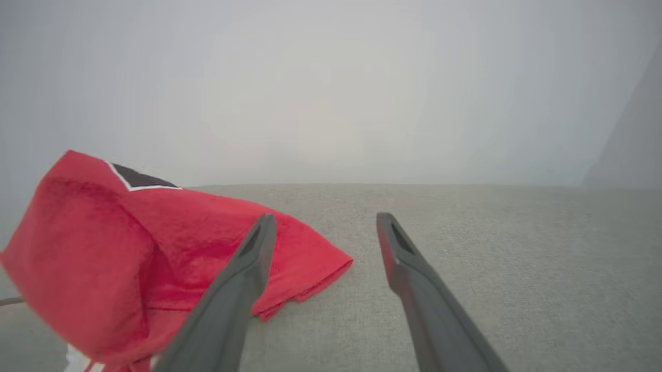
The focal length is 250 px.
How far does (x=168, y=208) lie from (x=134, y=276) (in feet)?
0.16

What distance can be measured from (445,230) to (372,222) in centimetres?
8.8

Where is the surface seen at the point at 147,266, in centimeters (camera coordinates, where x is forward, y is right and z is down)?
(18.0, -13.0, 6.3)

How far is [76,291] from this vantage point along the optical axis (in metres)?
0.15

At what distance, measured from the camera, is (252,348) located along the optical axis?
0.660ft

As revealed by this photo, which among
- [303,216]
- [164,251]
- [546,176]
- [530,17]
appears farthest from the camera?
[546,176]

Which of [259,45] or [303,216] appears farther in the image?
[259,45]

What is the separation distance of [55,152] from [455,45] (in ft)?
2.90

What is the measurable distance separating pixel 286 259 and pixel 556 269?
0.27 m

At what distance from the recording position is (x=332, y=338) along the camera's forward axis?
0.667ft

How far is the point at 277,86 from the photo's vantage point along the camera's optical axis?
0.50m

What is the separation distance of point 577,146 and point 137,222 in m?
0.82

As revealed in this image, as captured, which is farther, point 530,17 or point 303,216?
point 530,17

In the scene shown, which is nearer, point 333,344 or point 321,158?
point 333,344

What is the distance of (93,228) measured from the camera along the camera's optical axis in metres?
0.16

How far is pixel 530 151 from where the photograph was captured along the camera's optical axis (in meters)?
0.57

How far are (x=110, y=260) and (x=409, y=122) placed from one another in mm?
517

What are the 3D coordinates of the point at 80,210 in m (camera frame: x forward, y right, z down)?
(0.156, -0.158, 0.020)

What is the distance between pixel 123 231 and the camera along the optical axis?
170 millimetres

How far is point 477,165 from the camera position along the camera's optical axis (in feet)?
1.92

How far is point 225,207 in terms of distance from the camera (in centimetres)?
21.6

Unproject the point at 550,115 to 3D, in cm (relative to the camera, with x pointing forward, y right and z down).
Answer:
(53.4, 47.7, -13.8)

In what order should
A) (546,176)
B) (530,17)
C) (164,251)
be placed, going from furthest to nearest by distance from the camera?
(546,176)
(530,17)
(164,251)
